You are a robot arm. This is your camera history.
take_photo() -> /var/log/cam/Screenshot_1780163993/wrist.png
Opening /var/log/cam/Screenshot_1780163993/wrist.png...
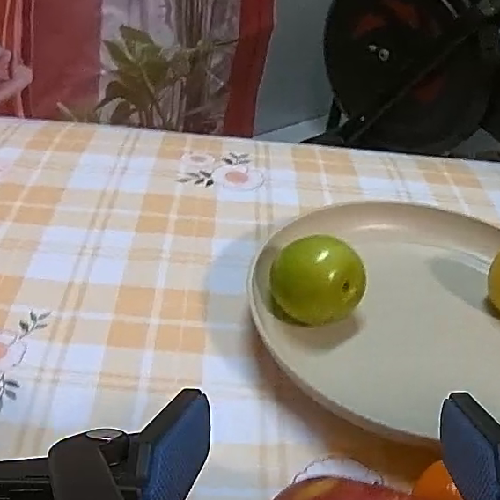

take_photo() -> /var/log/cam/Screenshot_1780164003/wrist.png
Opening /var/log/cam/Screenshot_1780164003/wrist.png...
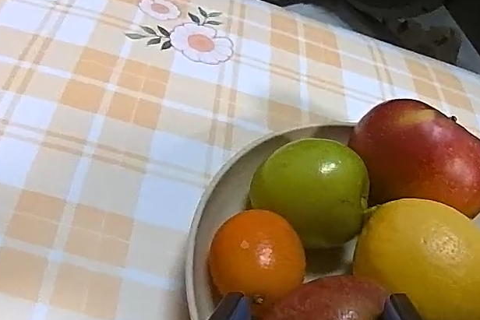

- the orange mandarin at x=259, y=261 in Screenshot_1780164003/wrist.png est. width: 3.5 cm
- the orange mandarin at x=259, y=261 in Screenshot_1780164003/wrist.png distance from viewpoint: 19.9 cm
